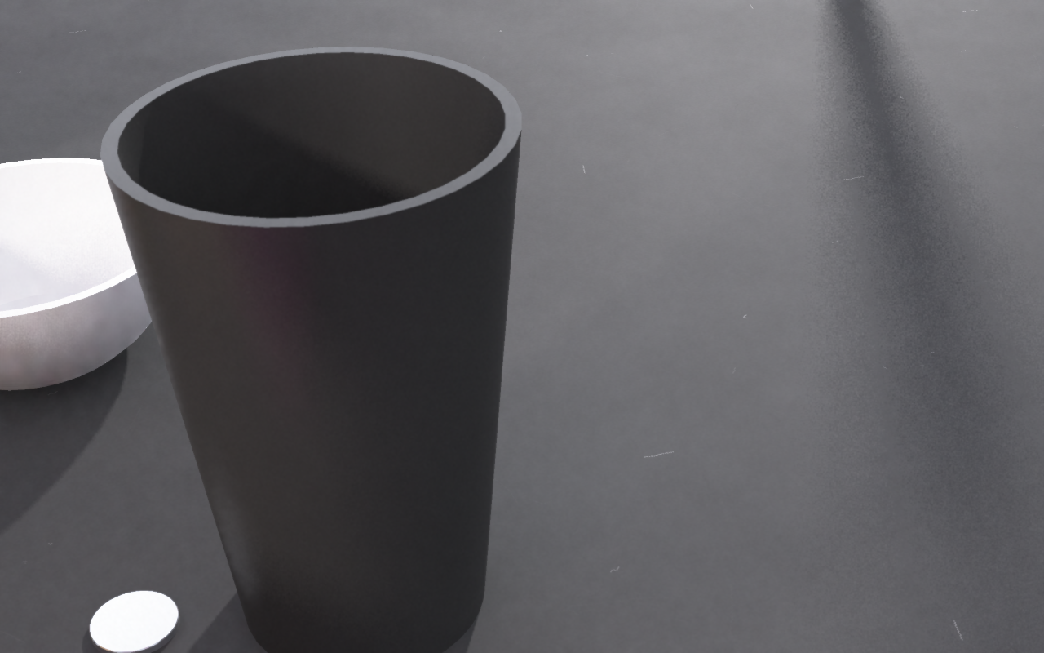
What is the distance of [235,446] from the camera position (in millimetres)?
281

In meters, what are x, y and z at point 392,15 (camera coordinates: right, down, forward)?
(-0.054, -0.131, 0.637)

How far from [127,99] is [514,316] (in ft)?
0.711

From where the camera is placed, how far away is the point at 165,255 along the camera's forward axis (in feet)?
0.848

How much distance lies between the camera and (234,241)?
9.78 inches

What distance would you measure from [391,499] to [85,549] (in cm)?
10.3

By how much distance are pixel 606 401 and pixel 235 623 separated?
11.7 centimetres

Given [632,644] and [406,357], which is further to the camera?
[632,644]

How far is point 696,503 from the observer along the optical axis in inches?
14.22

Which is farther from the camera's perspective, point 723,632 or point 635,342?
point 635,342

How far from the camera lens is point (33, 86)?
584mm

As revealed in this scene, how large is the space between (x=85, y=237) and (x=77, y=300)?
76mm

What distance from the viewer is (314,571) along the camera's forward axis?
0.972 feet

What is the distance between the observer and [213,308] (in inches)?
10.23

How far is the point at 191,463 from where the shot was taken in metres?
0.380

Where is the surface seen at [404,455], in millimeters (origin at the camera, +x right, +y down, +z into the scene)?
(-22, 24, 281)

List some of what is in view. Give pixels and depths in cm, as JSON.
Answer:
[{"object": "coin", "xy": [134, 623], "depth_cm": 32.9}]

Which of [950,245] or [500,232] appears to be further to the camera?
[950,245]
